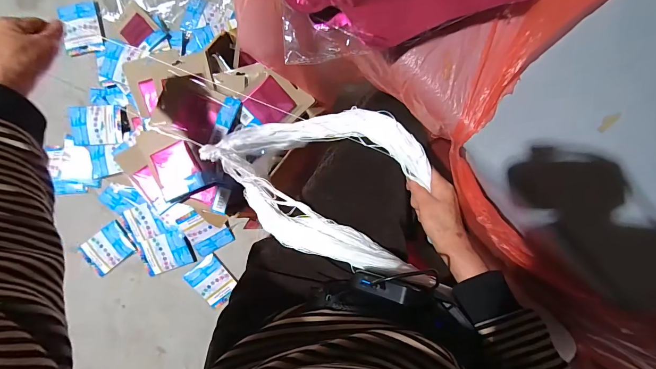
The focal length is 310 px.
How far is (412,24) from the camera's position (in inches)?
10.90

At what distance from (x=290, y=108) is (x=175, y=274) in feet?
2.280

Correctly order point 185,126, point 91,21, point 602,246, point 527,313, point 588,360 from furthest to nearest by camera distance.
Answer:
point 91,21
point 185,126
point 588,360
point 527,313
point 602,246

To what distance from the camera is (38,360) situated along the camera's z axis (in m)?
0.203

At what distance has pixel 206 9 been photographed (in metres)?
0.942

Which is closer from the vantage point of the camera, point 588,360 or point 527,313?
point 527,313

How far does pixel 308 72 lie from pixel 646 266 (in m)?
0.590

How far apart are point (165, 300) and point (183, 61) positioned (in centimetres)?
75.9

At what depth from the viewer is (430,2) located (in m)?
0.280

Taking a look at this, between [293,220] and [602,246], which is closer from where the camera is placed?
[602,246]

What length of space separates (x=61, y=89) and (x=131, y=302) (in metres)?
0.681

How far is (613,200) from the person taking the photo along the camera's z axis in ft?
1.021

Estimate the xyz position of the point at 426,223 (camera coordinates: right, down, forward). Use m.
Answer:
(0.135, 0.054, 0.433)

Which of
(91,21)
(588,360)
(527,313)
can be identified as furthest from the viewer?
(91,21)

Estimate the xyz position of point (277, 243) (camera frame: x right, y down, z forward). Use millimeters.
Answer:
(-70, 82, 434)

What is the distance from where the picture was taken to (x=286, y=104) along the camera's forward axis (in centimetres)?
66.4

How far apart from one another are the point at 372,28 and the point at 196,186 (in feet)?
1.619

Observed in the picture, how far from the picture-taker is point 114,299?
38.69 inches

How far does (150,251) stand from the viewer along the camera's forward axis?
974 millimetres

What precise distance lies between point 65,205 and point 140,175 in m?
0.502

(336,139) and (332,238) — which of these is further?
(336,139)

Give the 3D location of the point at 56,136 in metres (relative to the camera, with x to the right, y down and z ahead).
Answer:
(-0.812, -0.142, 0.932)

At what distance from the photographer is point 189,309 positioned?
40.50 inches
